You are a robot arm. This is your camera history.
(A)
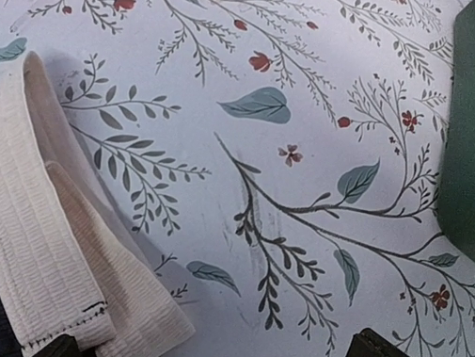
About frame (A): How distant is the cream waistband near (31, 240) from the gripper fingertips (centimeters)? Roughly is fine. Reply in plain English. From the end effector fingertips to the cream waistband near (31, 240) it is 7cm.
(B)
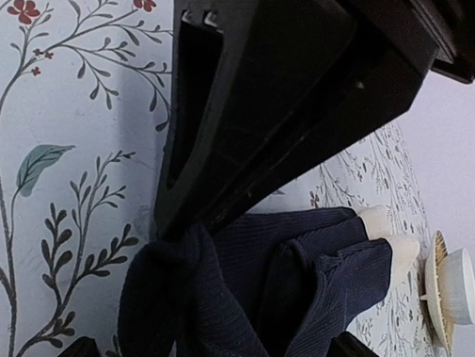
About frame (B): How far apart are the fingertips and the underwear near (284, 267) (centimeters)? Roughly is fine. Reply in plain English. The straight-line distance between the gripper tips and the underwear near (284, 267) is 7cm.
